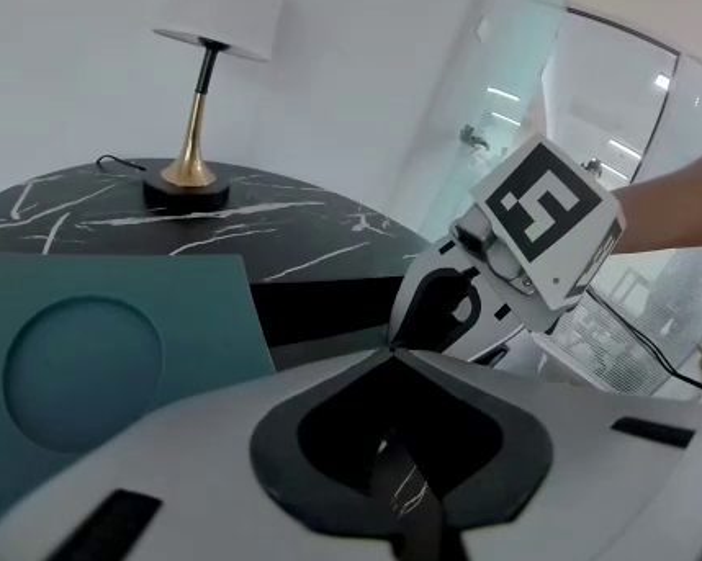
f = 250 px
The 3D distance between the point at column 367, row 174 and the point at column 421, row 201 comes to 0.395 meters.
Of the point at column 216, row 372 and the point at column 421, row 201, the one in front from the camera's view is the point at column 216, row 372.
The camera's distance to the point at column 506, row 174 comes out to 0.112 meters.
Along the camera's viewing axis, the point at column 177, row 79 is 0.307 meters out.
